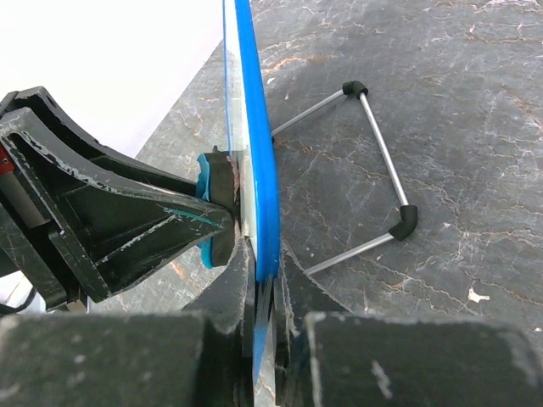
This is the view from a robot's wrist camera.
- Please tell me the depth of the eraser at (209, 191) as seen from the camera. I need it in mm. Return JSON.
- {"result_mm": 213}
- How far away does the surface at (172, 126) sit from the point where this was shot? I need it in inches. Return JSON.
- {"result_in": 21.5}
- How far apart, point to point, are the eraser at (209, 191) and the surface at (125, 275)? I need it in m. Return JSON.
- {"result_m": 0.065}
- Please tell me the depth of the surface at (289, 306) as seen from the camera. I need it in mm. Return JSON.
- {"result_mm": 79}
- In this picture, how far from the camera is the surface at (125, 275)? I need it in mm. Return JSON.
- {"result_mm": 199}
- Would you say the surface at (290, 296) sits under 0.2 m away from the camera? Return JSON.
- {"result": true}
